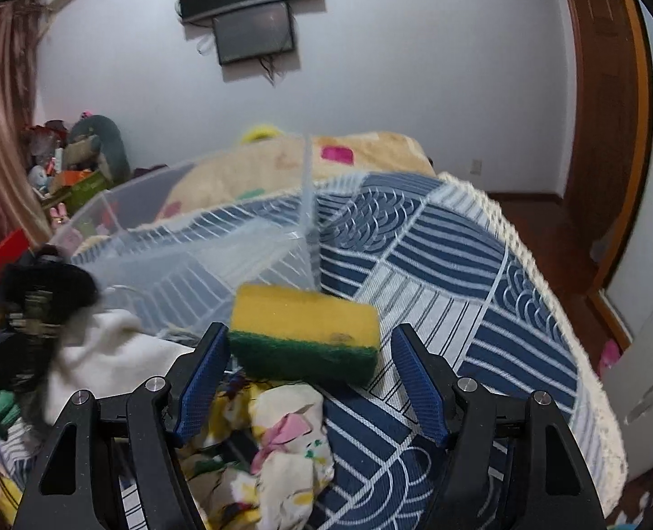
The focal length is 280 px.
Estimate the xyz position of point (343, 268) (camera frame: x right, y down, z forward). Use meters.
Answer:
(0.012, 0.002, 0.188)

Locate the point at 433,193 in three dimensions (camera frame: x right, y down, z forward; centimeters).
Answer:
(9.2, -6.0, 22.1)

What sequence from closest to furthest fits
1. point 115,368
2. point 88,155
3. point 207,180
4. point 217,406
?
point 115,368
point 217,406
point 207,180
point 88,155

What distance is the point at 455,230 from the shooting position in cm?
18.5

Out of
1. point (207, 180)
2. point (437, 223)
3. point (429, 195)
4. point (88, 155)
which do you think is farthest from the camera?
point (88, 155)

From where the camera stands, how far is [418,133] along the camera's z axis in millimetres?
1415

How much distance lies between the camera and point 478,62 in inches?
43.96

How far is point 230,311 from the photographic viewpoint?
0.141 metres

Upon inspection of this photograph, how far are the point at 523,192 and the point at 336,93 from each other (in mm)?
1488

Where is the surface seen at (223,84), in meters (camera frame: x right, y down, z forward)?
(-0.533, -0.964, 1.196)

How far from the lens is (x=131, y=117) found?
121.0cm

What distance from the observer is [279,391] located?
11.3 cm

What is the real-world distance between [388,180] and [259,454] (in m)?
0.240

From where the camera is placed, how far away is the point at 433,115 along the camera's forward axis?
1341mm

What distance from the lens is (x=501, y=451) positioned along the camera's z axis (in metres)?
0.083

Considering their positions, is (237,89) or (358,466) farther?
(237,89)

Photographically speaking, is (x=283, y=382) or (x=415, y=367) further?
(x=283, y=382)

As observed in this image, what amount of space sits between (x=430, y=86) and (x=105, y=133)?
190.0 cm

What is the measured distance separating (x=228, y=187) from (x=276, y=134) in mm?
1310

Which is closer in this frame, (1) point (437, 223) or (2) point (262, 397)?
(2) point (262, 397)

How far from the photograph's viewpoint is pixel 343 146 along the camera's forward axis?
2.394 ft

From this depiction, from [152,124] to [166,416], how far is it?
1.776 meters

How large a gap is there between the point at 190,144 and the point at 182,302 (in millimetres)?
1602
